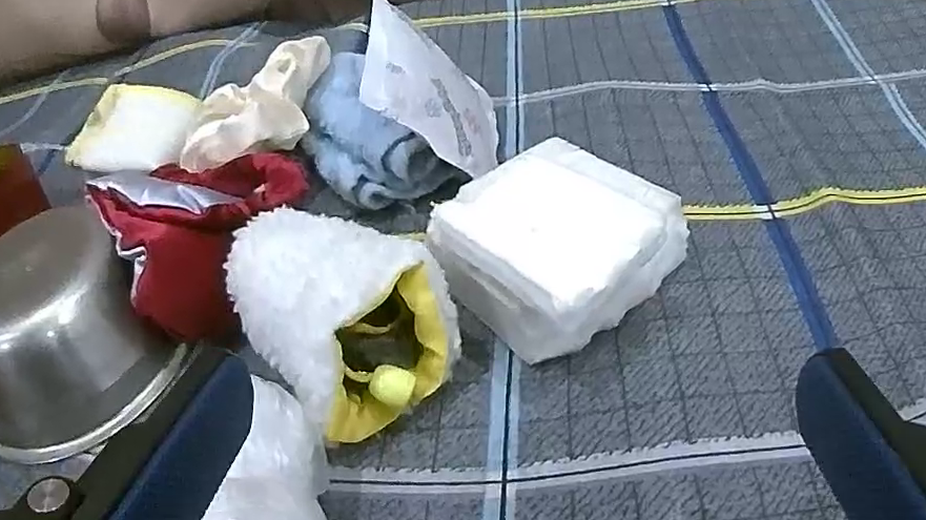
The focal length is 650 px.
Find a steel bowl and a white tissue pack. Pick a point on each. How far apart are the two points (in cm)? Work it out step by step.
Steel bowl: pixel (58, 360), depth ≈ 17.3 cm
White tissue pack: pixel (555, 242), depth ≈ 18.1 cm
Difference in the image plane ≈ 17.5 cm
Depth difference = 18.1 − 17.3 = 0.8 cm
Straight-line distance = √(difference in the image plane² + depth difference²) = √(17.5² + 0.8²) = 17.5 cm
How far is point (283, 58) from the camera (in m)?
0.291
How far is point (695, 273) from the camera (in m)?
0.223
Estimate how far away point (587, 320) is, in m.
0.189
